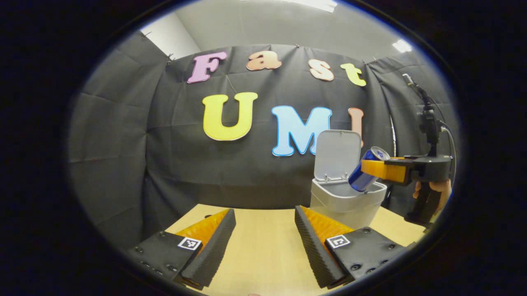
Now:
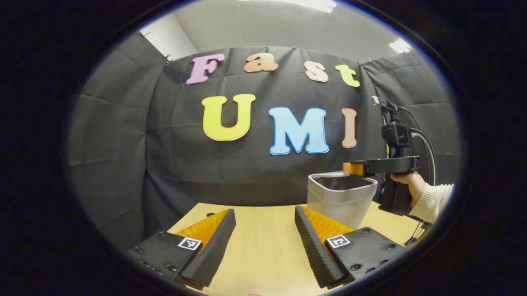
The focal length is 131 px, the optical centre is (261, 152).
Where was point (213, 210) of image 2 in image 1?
[212, 212]
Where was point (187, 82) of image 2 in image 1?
[189, 81]
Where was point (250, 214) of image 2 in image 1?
[251, 215]
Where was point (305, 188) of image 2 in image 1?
[308, 192]
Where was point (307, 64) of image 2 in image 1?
[312, 62]
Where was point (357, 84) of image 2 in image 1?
[363, 83]
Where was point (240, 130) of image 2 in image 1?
[241, 129]
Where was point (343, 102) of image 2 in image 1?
[350, 101]
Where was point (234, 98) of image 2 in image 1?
[236, 96]
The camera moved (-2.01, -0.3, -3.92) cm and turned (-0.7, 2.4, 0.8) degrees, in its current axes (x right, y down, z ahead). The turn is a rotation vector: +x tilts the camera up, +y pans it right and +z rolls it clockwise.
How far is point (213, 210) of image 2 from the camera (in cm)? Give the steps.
Same point in image 1: (212, 212)
Lens distortion: too large to triangulate
Depth by eye ≈ 70.0 cm
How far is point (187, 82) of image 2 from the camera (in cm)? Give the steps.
Same point in image 1: (189, 81)
Lens distortion: too large to triangulate
Depth by eye ≈ 74.5 cm
